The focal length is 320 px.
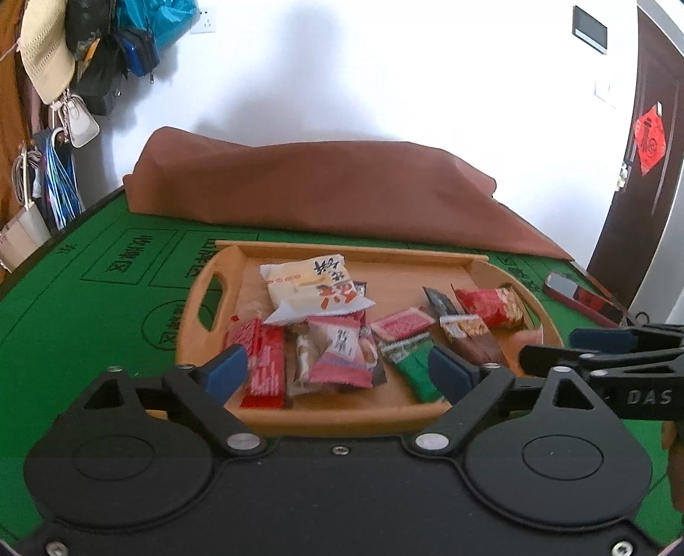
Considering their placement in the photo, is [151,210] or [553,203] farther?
[553,203]

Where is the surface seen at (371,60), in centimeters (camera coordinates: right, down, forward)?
(8.6, -62.7, 77.6)

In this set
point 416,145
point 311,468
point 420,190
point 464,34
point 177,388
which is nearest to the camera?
point 311,468

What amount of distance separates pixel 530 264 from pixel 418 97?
0.628 meters

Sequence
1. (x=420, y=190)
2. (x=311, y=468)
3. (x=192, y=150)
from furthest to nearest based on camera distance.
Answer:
(x=420, y=190) → (x=192, y=150) → (x=311, y=468)

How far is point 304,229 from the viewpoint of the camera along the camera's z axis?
0.487 m

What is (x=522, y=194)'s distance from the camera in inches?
40.45

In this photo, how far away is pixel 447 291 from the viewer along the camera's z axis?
380mm

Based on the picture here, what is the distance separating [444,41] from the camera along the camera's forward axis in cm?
74.0

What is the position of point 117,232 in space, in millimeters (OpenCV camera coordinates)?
(-368, -73, 431)

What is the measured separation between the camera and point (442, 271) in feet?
1.375

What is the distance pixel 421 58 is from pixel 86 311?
3.274 feet

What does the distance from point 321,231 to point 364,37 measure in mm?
672

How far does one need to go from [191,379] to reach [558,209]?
137.8 centimetres

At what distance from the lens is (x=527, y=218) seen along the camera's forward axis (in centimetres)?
107.9

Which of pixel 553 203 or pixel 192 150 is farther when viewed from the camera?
pixel 553 203

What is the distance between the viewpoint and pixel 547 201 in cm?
104.6

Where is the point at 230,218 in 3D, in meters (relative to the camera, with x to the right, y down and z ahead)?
(-0.176, -0.093, 0.479)

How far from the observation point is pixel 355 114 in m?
0.865

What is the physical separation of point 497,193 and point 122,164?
1316mm

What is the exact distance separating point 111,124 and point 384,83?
2.957 ft

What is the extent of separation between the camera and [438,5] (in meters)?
0.673

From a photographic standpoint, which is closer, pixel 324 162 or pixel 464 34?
pixel 324 162
